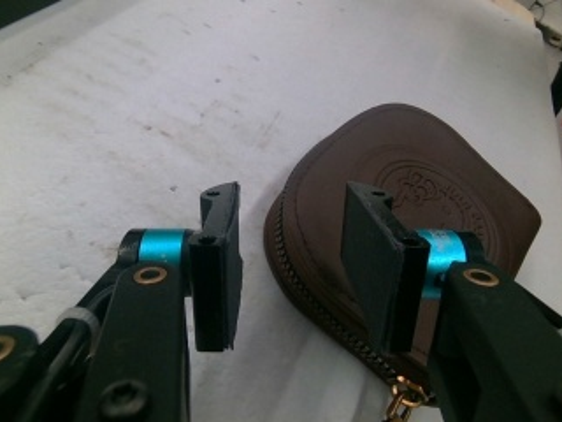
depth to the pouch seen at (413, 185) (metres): 0.146
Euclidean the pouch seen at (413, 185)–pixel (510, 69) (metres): 0.226
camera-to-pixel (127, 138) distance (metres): 0.146
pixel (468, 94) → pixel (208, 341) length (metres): 0.248
